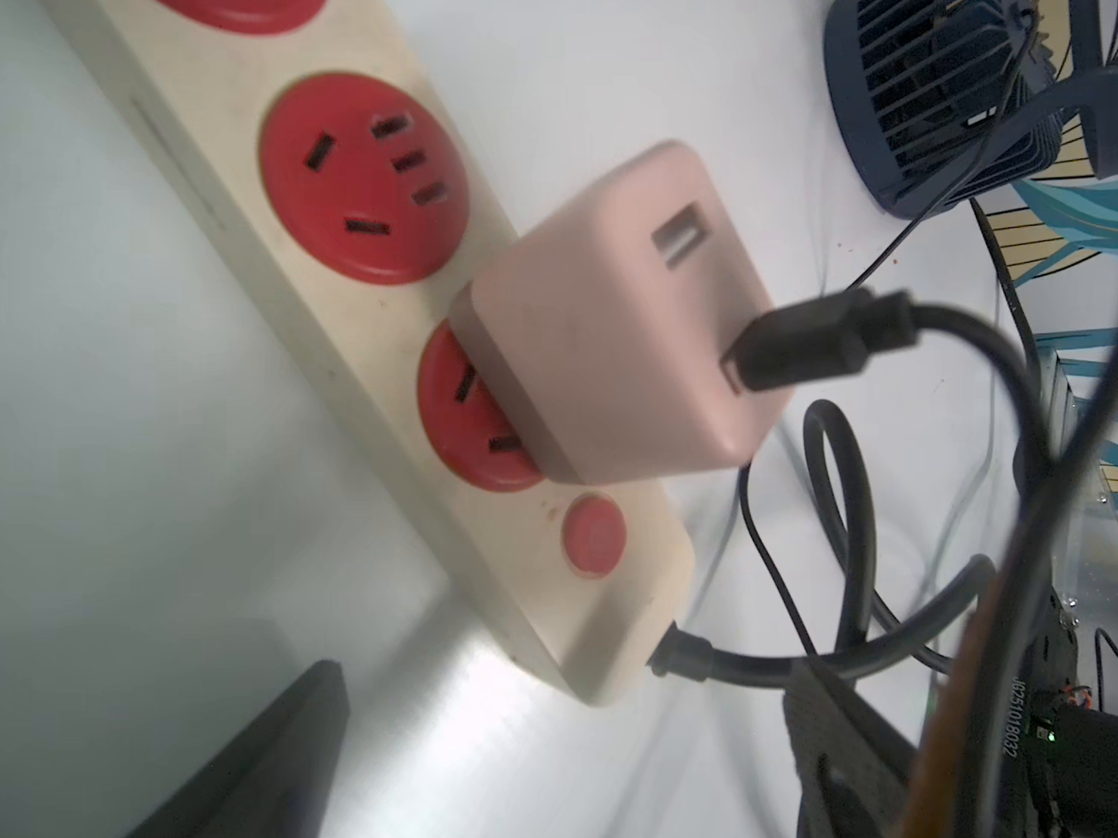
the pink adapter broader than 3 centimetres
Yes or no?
yes
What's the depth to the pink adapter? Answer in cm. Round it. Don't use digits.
six centimetres
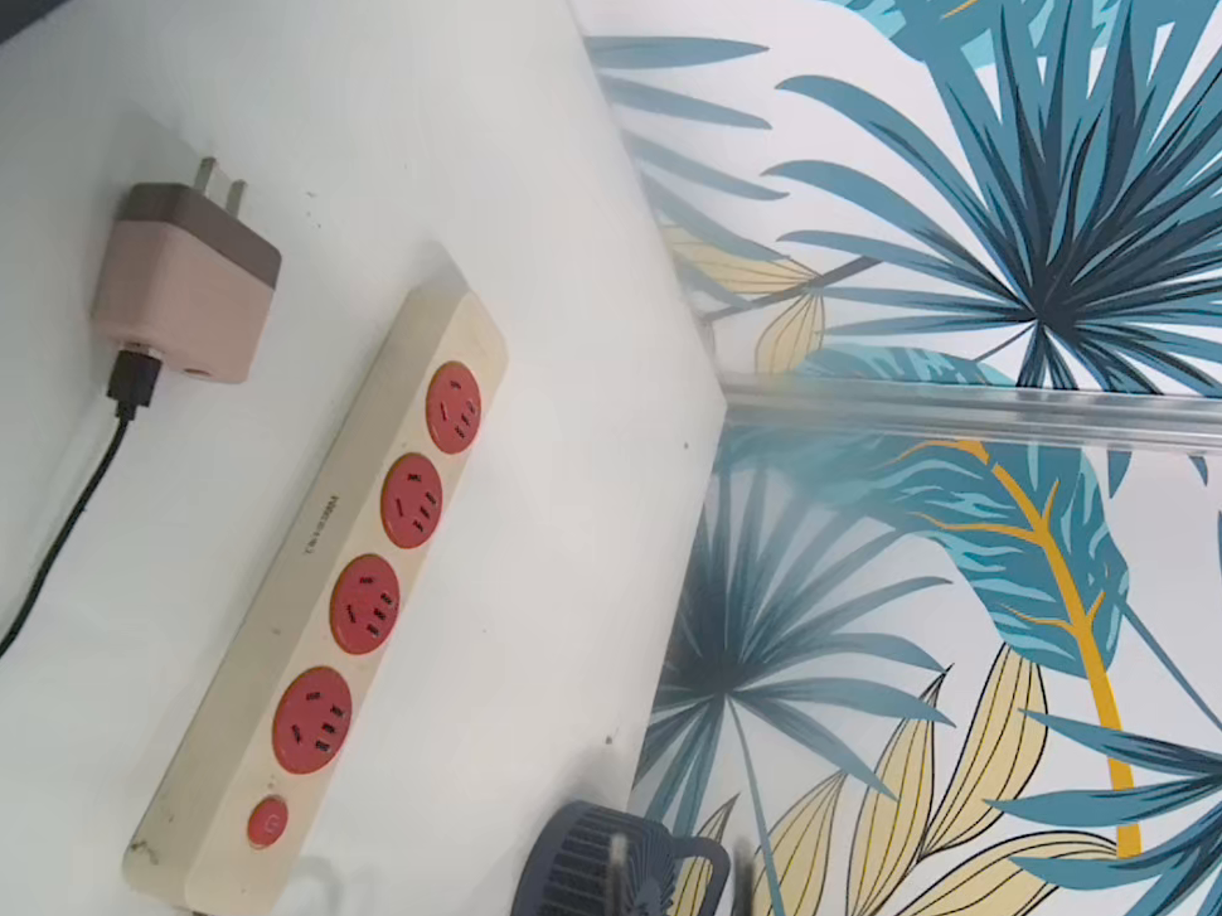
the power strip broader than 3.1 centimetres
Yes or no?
yes
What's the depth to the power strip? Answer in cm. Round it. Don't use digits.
thirty-one centimetres
